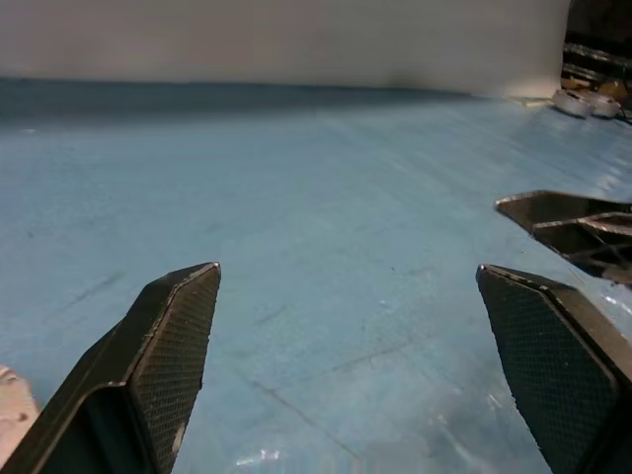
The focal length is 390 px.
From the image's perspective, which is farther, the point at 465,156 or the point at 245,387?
the point at 465,156

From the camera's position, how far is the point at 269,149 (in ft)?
1.229

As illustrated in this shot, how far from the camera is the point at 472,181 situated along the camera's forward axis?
0.408 metres

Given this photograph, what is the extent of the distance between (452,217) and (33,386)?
0.306 meters

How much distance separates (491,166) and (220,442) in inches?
16.86

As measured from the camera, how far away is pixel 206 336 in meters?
0.097

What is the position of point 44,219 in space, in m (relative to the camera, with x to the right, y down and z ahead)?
(-0.170, -0.013, 0.239)

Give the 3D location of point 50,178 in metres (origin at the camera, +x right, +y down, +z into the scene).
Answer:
(-0.191, -0.045, 0.275)

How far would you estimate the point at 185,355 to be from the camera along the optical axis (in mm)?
81

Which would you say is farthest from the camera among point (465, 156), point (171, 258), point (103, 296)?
point (465, 156)

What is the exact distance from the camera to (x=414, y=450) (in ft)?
0.537

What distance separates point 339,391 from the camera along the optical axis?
179 mm

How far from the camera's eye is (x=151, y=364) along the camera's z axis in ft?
0.214

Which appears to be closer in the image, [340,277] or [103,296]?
[103,296]

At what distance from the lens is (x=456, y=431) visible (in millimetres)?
176

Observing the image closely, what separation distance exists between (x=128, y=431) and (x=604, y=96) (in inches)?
41.34

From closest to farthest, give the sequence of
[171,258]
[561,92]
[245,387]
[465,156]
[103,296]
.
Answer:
[245,387], [103,296], [171,258], [465,156], [561,92]

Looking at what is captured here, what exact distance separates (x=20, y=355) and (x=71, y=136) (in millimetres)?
226

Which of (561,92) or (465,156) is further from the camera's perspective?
(561,92)

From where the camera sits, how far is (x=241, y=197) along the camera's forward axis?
296 millimetres

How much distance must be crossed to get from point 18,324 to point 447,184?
35.8 cm

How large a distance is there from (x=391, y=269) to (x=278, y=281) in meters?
0.080

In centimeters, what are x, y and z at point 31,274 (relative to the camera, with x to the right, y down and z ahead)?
(-15.1, 1.8, 20.3)
